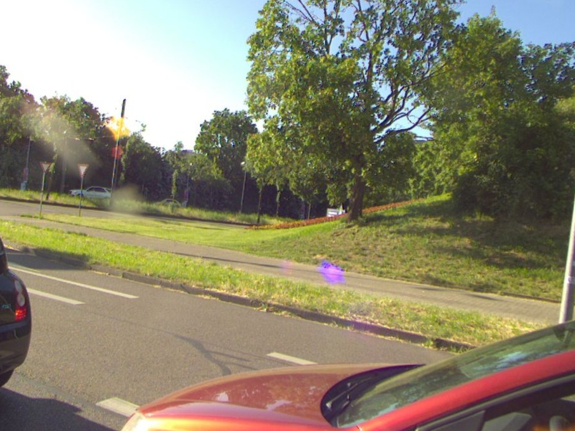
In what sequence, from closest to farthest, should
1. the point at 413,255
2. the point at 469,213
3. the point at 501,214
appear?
the point at 413,255 < the point at 501,214 < the point at 469,213

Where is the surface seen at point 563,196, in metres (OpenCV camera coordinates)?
(8.26, -0.57, 20.42)

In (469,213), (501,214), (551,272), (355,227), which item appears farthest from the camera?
(355,227)

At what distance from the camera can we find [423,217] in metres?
23.8

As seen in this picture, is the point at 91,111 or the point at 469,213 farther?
the point at 91,111

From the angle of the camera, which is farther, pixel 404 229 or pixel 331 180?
pixel 331 180

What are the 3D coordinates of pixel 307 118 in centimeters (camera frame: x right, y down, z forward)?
(63, -332, 2263)

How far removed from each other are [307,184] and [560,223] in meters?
22.6

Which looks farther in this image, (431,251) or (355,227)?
(355,227)

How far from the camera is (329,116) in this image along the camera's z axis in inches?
780

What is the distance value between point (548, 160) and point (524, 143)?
37.0 inches

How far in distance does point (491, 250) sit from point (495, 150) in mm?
4395

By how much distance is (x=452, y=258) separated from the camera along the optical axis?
765 inches

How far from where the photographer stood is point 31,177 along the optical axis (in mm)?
73061

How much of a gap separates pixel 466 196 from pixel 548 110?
3916 mm

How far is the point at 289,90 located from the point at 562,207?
8996mm

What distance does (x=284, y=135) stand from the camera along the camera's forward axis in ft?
67.9

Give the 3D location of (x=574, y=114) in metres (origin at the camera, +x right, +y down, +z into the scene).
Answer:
(9.42, -3.24, 22.42)

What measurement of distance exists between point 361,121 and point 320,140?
8.56 feet

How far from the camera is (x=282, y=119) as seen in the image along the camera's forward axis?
68.8ft

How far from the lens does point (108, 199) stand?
5869 centimetres

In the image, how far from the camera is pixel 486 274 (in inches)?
710

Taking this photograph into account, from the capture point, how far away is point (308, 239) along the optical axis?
24.5 m
